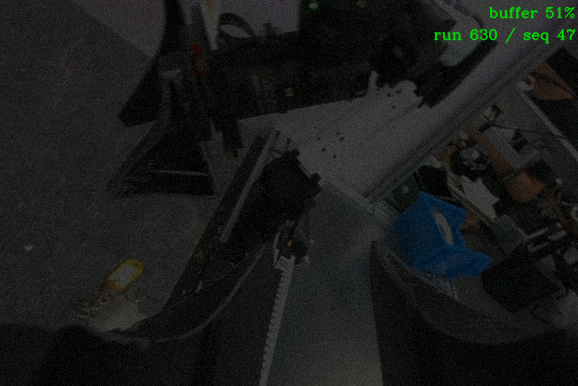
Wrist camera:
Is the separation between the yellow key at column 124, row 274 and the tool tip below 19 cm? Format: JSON {"value": false}
